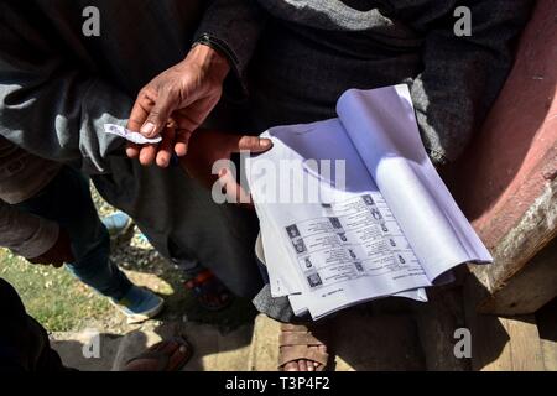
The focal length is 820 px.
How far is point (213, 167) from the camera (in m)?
1.34
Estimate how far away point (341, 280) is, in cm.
118.6
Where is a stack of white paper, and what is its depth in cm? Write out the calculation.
Location: (355, 207)
Endpoints: (291, 125), (425, 298)
Apparent size = √((425 - 291)² + (298 - 125)²) = 219 px
Real size ≈ 33.1 cm
Distance = focal length × real size / apparent size = 820 × 33.1 / 219 = 123.9 cm
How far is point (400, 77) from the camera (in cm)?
133.0
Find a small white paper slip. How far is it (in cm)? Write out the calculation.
Location: (130, 134)
Endpoints: (104, 126), (159, 141)
Apparent size = √((159 - 104)² + (141 - 126)²) = 57 px
Real size ≈ 8.5 cm
Distance = focal length × real size / apparent size = 820 × 8.5 / 57 = 122.3 cm
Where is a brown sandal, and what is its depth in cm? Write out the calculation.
Location: (300, 345)
Endpoints: (280, 335), (328, 361)
Apparent size = √((328 - 280)² + (361 - 335)²) = 55 px
Real size ≈ 10.5 cm
Distance = focal length × real size / apparent size = 820 × 10.5 / 55 = 156.5 cm
